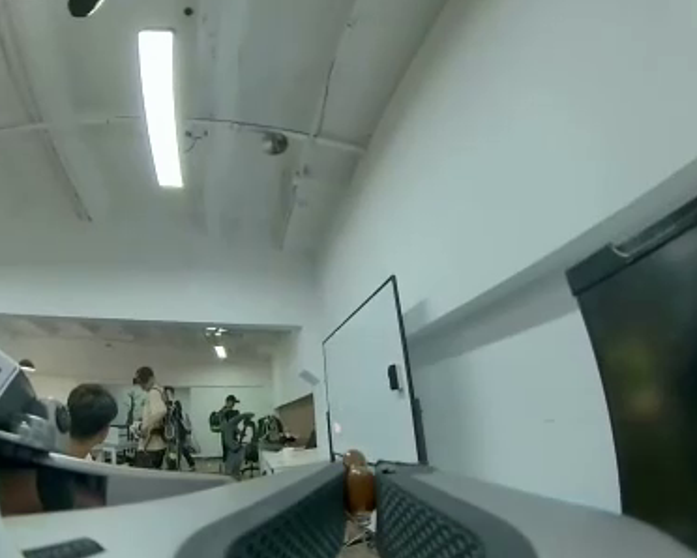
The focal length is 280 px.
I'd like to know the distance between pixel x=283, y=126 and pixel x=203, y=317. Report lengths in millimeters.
1942 millimeters
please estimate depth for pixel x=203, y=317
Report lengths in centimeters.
271.7 centimeters
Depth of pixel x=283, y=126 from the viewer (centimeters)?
217.7 centimeters
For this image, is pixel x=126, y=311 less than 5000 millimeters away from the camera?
yes
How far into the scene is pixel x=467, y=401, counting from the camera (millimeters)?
1126 millimeters
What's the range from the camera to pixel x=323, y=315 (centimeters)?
286.6 centimeters
